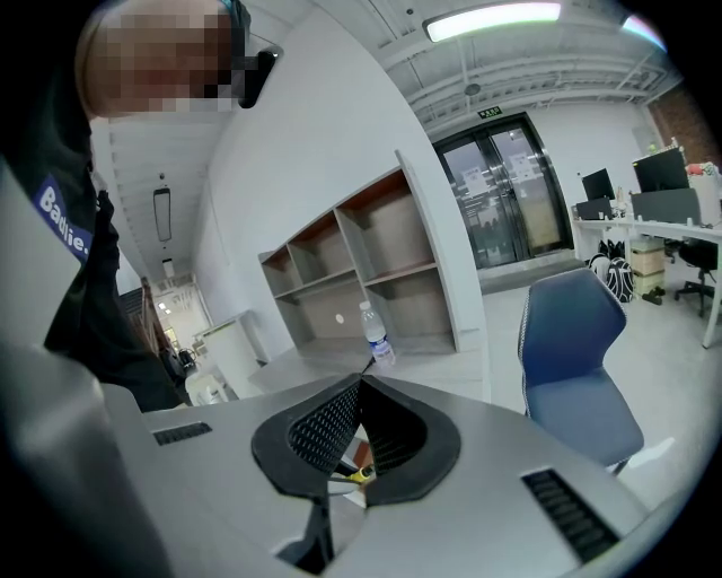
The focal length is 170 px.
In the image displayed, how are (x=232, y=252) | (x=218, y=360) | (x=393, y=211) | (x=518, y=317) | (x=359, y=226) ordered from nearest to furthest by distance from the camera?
(x=393, y=211) < (x=359, y=226) < (x=218, y=360) < (x=232, y=252) < (x=518, y=317)

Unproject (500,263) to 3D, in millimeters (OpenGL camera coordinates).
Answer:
(2410, 462, -2499)

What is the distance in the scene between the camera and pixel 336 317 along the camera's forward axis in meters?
0.871

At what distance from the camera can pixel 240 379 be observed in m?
1.057

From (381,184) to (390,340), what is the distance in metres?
0.559

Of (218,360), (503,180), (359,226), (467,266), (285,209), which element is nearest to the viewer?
(467,266)

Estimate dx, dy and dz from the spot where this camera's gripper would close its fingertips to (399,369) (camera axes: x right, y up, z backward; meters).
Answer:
(0.122, -0.193, -0.386)

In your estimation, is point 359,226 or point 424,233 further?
point 359,226

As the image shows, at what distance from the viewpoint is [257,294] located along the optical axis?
1268 millimetres

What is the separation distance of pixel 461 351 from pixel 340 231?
0.625 m

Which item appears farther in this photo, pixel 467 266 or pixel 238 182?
pixel 238 182

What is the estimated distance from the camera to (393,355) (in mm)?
530

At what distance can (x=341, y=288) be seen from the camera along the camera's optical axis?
791 millimetres

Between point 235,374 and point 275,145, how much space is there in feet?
5.072

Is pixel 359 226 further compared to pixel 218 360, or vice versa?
pixel 218 360

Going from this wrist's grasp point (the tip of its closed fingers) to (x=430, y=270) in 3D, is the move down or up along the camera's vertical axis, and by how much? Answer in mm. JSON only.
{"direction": "up", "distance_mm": 119}

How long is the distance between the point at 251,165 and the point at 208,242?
60.70 inches

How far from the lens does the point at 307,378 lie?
1.982ft

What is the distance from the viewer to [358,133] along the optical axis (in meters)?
0.511

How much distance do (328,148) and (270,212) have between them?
0.525 metres

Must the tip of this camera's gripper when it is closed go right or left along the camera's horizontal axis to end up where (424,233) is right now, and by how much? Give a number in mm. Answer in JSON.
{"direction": "right", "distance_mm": 210}

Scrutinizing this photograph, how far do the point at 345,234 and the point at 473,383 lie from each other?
21.76 inches

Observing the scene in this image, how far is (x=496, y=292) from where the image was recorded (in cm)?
234.0

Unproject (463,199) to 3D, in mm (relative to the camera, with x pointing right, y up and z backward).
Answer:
(1724, 1557, -2483)

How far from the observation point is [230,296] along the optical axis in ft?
5.576

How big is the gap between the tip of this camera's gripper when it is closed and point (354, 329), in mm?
736

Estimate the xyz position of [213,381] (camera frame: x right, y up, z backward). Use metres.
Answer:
(-1.185, -0.726, -1.004)
